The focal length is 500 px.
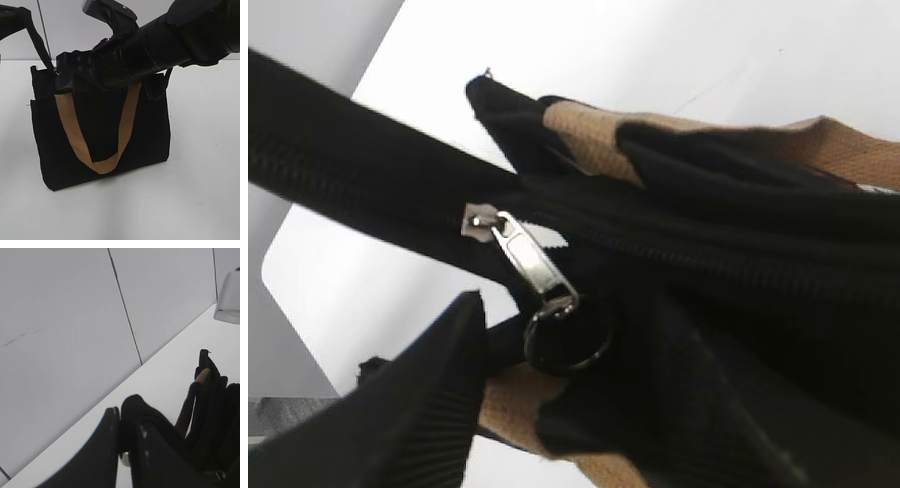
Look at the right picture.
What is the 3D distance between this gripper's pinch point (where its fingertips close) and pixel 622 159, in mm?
45

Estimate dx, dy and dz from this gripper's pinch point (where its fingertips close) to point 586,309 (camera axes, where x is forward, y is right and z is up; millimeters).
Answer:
(4, 3, 4)

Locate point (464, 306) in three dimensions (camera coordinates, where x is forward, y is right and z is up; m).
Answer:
(0.106, -0.024, -0.017)

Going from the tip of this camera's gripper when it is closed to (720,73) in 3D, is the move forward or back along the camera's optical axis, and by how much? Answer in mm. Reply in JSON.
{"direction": "forward", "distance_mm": 223}

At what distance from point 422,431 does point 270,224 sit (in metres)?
0.708

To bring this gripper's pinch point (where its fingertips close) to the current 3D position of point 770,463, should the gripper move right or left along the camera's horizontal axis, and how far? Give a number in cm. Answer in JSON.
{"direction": "right", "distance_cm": 2.4}

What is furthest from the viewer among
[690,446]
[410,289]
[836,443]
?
[410,289]

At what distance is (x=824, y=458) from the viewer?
0.059 meters

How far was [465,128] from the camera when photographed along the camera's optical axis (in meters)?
0.500

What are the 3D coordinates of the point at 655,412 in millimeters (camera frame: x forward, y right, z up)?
(119, 19, -44)

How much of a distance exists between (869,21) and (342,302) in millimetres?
540

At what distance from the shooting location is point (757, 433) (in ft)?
0.214

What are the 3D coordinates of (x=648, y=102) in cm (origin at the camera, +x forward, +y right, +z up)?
(37.3, 5.4, 9.1)

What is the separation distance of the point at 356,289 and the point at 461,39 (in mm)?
292

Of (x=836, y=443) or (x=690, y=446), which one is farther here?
(x=690, y=446)

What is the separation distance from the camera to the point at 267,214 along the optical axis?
0.658 meters

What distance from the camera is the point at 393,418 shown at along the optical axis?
69 millimetres

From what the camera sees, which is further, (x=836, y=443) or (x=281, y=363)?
(x=281, y=363)

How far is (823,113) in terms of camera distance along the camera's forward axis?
29.7 cm

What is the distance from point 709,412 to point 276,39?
0.674 meters

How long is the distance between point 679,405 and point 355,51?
66.9cm

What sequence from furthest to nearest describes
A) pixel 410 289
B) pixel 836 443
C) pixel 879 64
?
pixel 410 289
pixel 879 64
pixel 836 443

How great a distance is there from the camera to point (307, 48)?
0.610m

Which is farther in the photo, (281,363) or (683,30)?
(281,363)

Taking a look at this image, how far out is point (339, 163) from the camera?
10.5 cm

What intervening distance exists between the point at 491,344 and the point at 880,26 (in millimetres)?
291

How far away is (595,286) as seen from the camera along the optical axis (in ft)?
0.420
